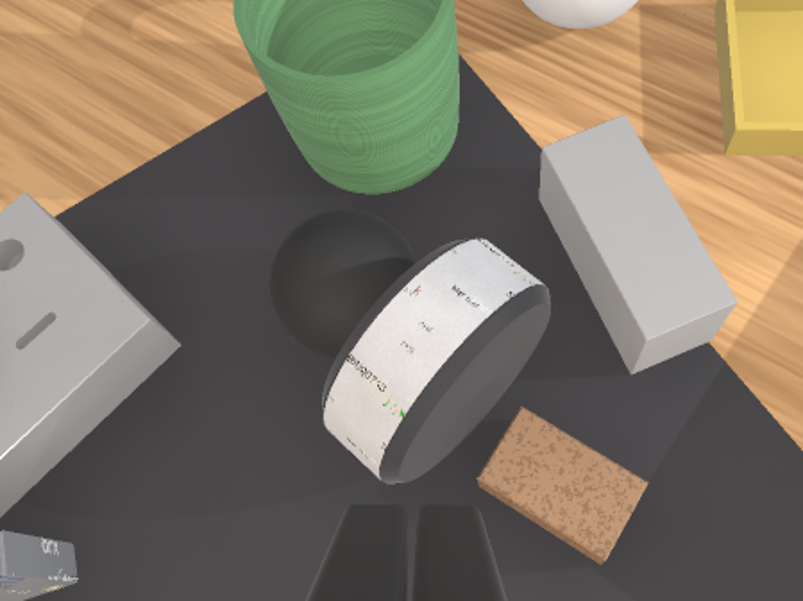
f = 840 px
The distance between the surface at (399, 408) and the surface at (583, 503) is 0.082 m.
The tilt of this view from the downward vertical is 22 degrees.
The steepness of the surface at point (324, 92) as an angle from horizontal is 90 degrees.
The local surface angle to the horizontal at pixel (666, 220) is 0 degrees.
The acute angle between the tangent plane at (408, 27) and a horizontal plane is 87 degrees.
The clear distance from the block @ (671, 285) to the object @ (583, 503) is 0.037 m.
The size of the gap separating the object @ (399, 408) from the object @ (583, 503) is 0.010 m.
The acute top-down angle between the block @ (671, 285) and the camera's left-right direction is 69 degrees.
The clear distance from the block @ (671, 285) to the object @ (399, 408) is 0.023 m.
